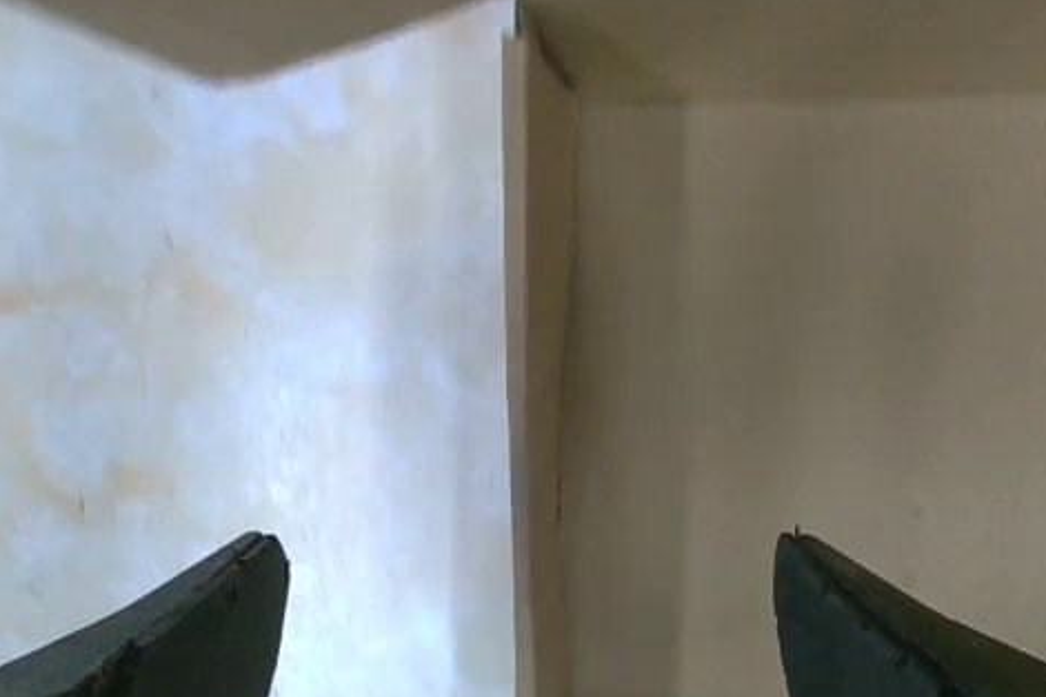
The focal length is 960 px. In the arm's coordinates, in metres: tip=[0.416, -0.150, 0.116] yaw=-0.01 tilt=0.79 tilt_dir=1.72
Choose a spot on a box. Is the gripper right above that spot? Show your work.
Box: at (978, 263)
Going straight down, the gripper lands at: (586, 477)
Offset right in the image ≈ 0.092 m
Offset up in the image ≈ 0.054 m
Image right, in the arm's axes = (cos(yaw), sin(yaw)) = (cos(-0.01), sin(-0.01)) = (1.000, -0.010)
Image up, in the arm's axes = (-sin(yaw), cos(yaw)) = (0.010, 1.000)
Move = offset right * image right + offset up * image up = 0.092 * (1.000, -0.010) + 0.054 * (0.010, 1.000) = (0.093, 0.053) m
New position = tip + move = (0.416, -0.150) + (0.093, 0.053) = (0.509, -0.097) m
Length of the move = sqrt(0.093^2 + 0.053^2) = 0.107 m
Lined up (within 0.02 m)? 0.107 >= 0.02, so no
